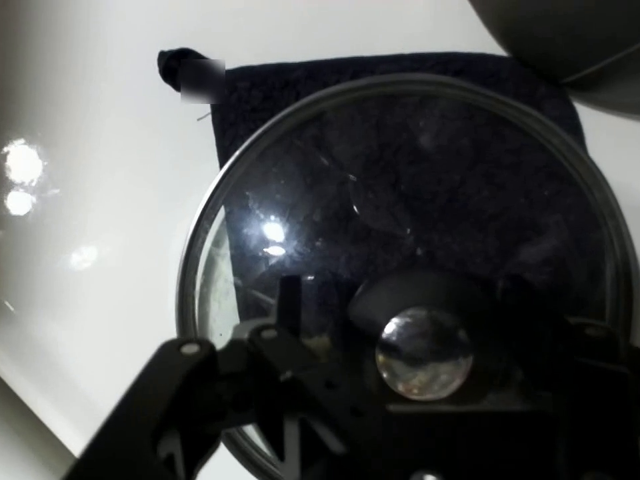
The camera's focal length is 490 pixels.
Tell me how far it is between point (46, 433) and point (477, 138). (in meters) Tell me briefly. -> About 0.218 meters apart.
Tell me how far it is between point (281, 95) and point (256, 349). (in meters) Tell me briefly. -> About 0.118 meters apart.
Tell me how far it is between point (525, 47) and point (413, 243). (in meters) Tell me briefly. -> About 0.090 meters apart.
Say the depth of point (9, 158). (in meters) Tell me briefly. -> 0.204 meters or so.
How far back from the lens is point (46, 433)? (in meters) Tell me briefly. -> 0.207 meters.
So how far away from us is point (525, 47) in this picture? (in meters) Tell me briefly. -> Roughly 0.198 meters from the viewpoint.
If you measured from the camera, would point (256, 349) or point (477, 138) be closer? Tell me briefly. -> Point (256, 349), it seems.
